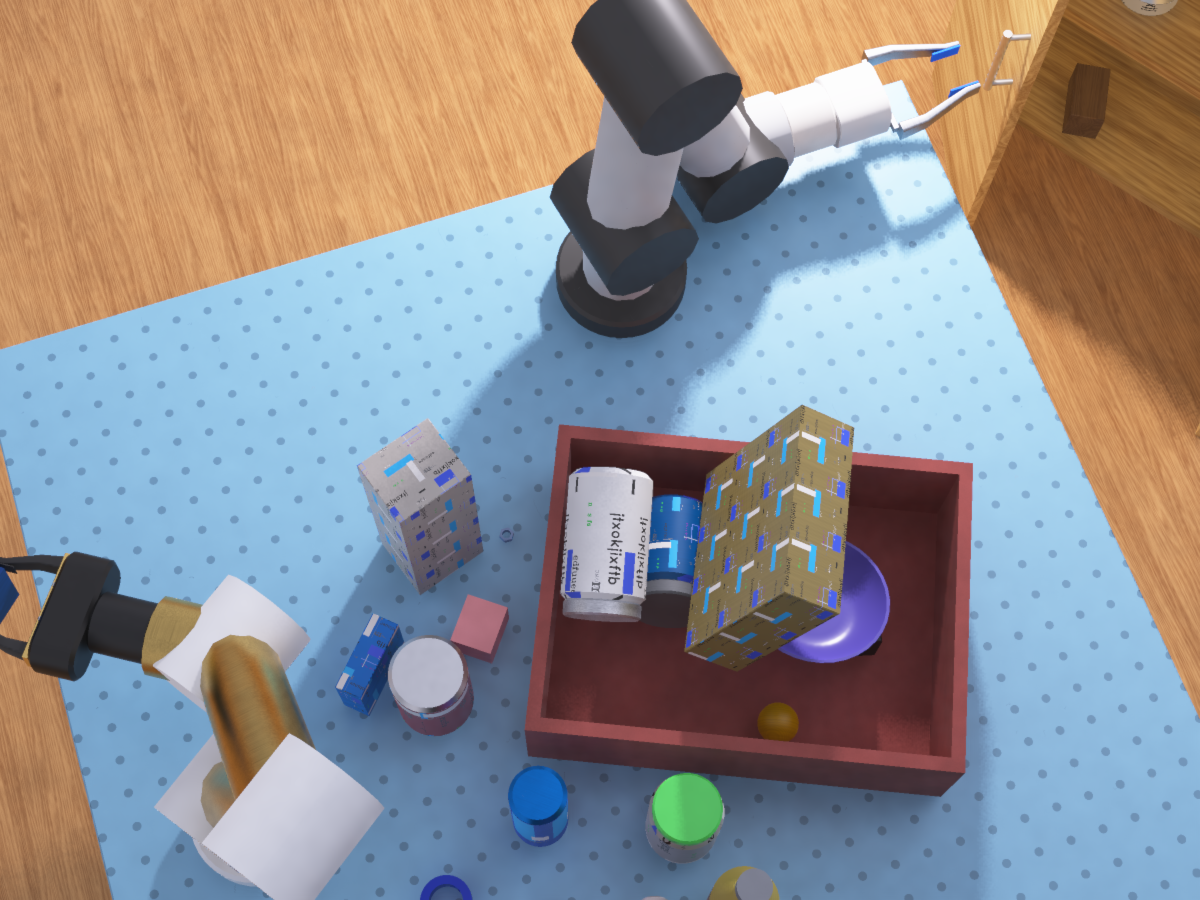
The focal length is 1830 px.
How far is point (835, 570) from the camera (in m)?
1.59
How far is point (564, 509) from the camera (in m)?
1.77
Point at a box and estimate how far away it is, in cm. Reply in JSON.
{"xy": [369, 665], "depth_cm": 172.8}
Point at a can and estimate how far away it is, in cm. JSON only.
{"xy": [431, 685], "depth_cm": 168.7}
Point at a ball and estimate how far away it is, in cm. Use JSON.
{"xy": [778, 722], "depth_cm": 174.7}
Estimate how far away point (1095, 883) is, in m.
1.74
